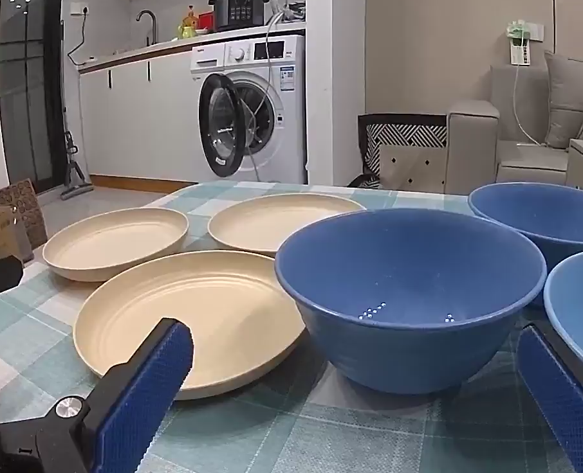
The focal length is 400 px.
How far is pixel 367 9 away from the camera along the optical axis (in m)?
1.899

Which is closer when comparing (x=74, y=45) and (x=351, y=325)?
(x=351, y=325)

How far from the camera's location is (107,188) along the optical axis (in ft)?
8.592

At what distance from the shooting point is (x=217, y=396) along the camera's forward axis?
24.5cm

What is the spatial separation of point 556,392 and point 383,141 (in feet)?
7.154

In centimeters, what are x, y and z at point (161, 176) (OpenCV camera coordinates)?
(-82.1, -36.0, 235.1)

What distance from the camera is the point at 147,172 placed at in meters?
2.397

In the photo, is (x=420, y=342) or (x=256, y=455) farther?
(x=256, y=455)

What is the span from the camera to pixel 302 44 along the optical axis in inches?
63.80

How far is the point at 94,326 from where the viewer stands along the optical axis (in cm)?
29.9

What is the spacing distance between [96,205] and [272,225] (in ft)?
6.944

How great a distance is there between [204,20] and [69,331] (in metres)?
2.472

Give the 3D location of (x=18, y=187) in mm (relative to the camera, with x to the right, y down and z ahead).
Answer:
(-1351, -207, 1581)

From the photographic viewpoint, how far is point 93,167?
2.649m

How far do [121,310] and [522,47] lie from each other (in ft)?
6.731

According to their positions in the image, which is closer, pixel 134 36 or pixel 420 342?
pixel 420 342

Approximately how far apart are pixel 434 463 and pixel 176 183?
2306mm

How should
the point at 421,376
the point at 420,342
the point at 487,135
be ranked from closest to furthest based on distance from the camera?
the point at 420,342 < the point at 421,376 < the point at 487,135

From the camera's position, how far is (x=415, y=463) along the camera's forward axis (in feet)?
0.601

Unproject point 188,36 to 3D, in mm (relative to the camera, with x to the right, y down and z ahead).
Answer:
(-623, -1116, 1989)

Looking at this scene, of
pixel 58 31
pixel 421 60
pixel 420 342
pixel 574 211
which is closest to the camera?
pixel 420 342

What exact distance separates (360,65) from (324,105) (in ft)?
1.602

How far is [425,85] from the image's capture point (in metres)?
1.926
